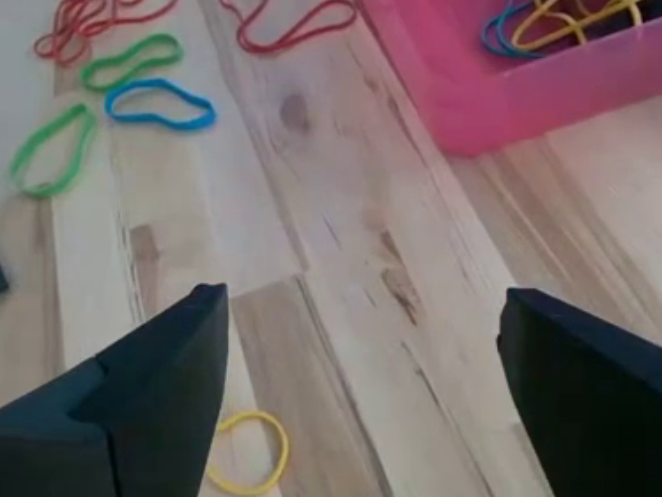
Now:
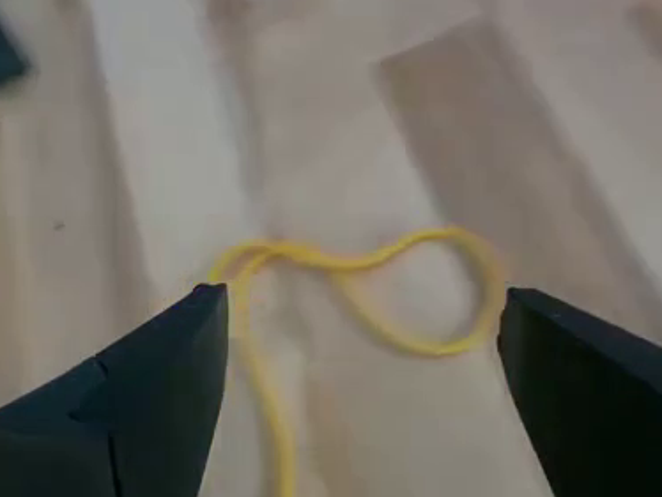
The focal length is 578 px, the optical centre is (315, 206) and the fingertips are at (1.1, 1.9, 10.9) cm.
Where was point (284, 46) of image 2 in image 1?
[179, 283]
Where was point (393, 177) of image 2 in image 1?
[234, 375]
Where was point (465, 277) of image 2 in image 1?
[268, 445]
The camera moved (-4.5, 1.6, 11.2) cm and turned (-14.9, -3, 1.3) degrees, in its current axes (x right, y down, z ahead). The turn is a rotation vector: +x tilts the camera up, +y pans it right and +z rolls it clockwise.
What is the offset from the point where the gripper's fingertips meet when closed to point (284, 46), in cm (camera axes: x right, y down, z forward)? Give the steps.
Match in image 1: (179, 283)
Lens distortion: small
With the camera's turn undone = (179, 283) rotated by (14.9, 3, -1.3) degrees = (211, 134)
Disparity in y = 134 - 46 = 88 px
Pixels from centre = 134 - 206 = -72 px
Depth = (focal length * move down - pixels from centre * move ahead) / disparity = (578 * 1.6 - (-72) * 11.2) / 88 = (924.8 - (-806.4)) / 88 = 1731.2 / 88 = 19.7 cm
Right of the camera = (x - centre x) * depth / focal length = (284 - 315) * 19.7 / 578 = -1.1 cm
Down from the camera = (y - centre y) * depth / focal length = (46 - 206) * 19.7 / 578 = -5.5 cm
From the fingertips = (right, down, depth) - fingertips = (-1.1, -5.5, 19.7) - (1.1, 1.9, 10.9) = (-2.2, -7.4, 8.8) cm
Would the fingertips close on that exact spot? no
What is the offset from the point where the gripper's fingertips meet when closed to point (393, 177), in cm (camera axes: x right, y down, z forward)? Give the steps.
Match in image 1: (234, 375)
Lens distortion: small
With the camera's turn undone = (234, 375) rotated by (14.9, 3, -1.3) degrees = (269, 221)
Disparity in x = 269 - 393 = -124 px
Pixels from centre = 269 - 315 = -46 px
Depth = (focal length * move right - pixels from centre * move ahead) / disparity = (578 * (-4.5) - (-46) * 11.2) / (-124) = (-2601 - (-515.2)) / (-124) = -2085.8 / (-124) = 16.8 cm
Right of the camera = (x - centre x) * depth / focal length = (393 - 315) * 16.8 / 578 = 2.3 cm
Down from the camera = (y - centre y) * depth / focal length = (177 - 206) * 16.8 / 578 = -0.8 cm
From the fingertips = (right, down, depth) - fingertips = (2.3, -0.8, 16.8) - (1.1, 1.9, 10.9) = (1.2, -2.7, 5.9) cm
Would the fingertips close on that exact spot? no
